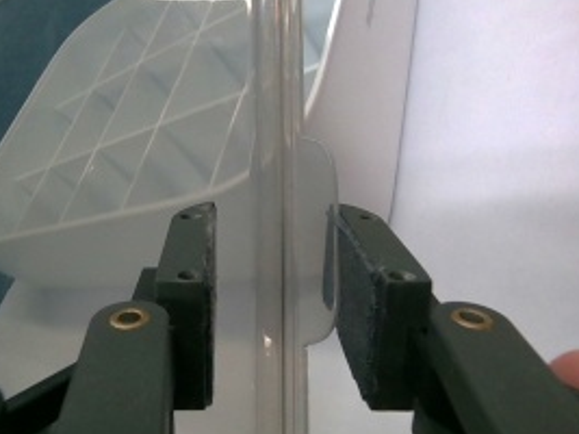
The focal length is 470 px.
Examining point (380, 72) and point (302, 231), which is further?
point (380, 72)

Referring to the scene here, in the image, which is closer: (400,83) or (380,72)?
(380,72)

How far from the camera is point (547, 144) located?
191mm

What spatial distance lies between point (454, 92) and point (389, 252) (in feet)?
0.56

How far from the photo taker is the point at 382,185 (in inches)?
7.86

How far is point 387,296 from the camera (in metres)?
0.08

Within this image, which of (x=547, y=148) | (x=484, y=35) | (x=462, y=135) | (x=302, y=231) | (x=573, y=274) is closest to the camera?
(x=302, y=231)

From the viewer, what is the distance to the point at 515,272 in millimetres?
171

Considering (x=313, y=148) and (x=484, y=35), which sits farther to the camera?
(x=484, y=35)

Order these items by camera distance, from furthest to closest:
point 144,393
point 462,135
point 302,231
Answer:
point 462,135 > point 302,231 > point 144,393

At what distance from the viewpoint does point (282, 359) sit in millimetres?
88

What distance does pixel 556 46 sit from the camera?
213 millimetres

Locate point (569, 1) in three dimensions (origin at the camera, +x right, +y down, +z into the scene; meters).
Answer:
(0.122, -0.095, 0.223)

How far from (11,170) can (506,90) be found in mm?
241

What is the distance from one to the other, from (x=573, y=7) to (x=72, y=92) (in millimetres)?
231

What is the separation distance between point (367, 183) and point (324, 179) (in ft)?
0.28

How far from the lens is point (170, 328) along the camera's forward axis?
2.88 inches

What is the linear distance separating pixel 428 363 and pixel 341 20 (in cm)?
13.9

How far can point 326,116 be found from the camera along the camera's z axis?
15.7 centimetres

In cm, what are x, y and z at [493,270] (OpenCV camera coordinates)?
(7.1, 1.9, 17.5)

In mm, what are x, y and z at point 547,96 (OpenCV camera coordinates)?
(103, -48, 202)

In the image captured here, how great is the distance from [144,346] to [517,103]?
19.6cm

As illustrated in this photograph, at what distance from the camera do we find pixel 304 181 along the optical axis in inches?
3.92
